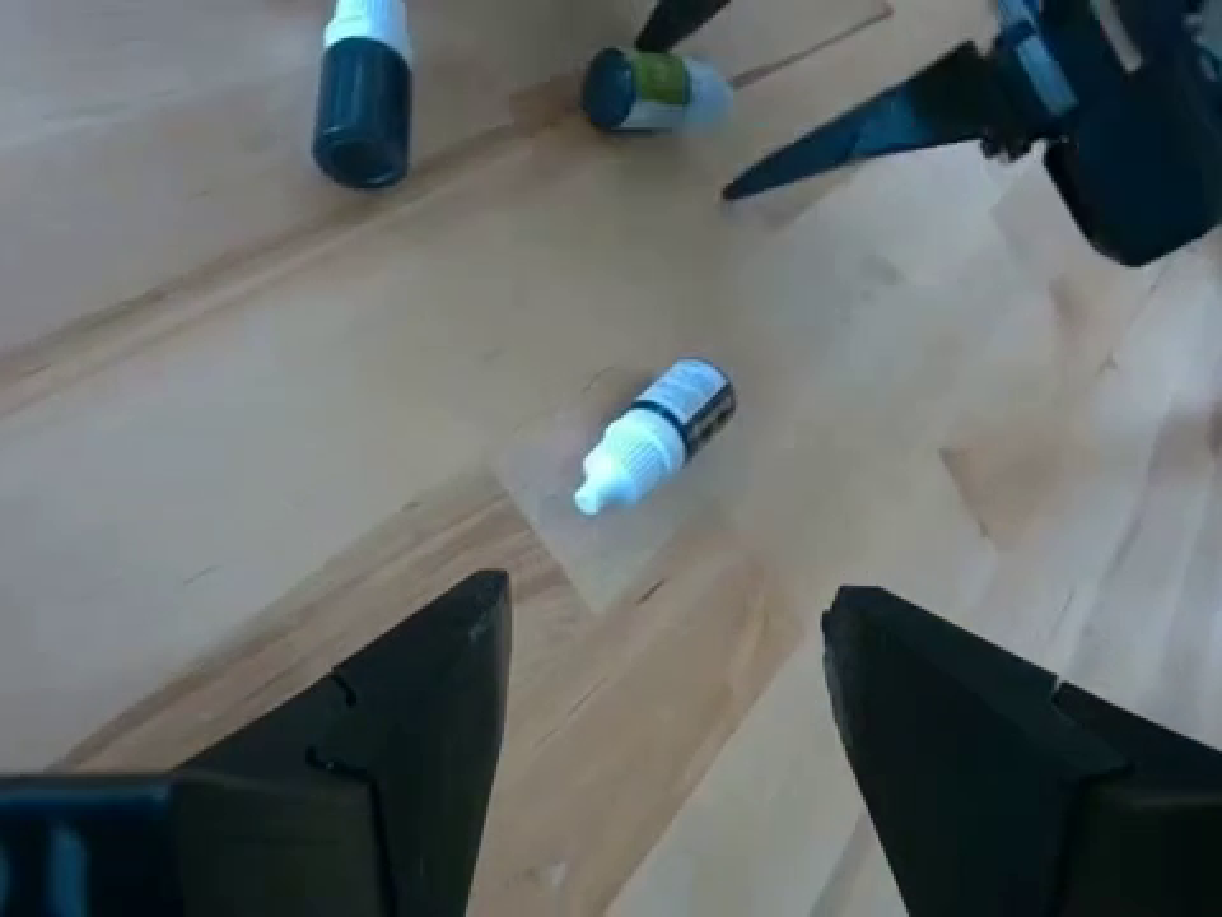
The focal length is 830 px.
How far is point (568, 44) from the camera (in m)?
0.230
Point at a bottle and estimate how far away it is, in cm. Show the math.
Location: (678, 416)
Edges: (624, 415), (678, 469)
Apparent span = sqrt((678 - 624)^2 + (469 - 415)^2) = 76 px
Real span ≈ 1.7 cm
Distance from the camera = focal length * real span / apparent span = 830 * 1.7 / 76 = 18.6 cm
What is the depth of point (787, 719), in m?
0.210
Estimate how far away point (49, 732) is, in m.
0.120
